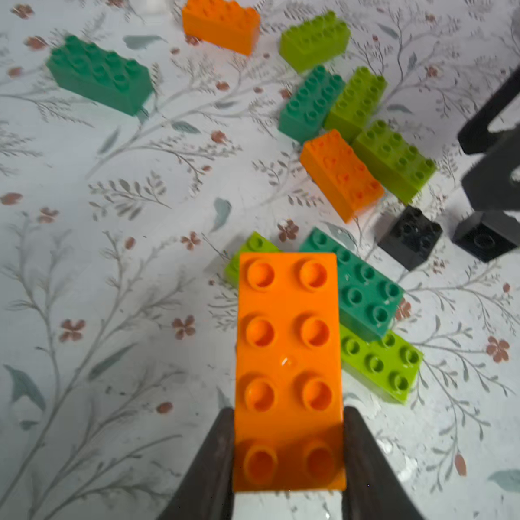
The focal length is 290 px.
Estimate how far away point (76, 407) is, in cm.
15.5
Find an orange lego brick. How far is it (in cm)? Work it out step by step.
Pixel: (288, 343)
Edges: (235, 372), (341, 372)
Size in pixels = 341 - 235 = 106 px
Real size ≈ 2.9 cm
Depth = focal length · real size / size in pixels = 290 · 2.9 / 106 = 7.9 cm
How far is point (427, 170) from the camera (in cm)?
22.4
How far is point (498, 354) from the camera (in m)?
0.202
